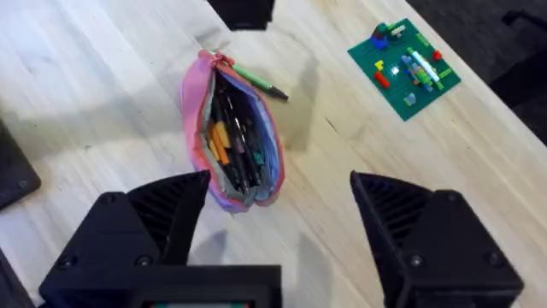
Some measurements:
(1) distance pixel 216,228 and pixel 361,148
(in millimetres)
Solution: 254
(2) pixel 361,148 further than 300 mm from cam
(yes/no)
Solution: yes
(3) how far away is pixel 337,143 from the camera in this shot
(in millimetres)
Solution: 496
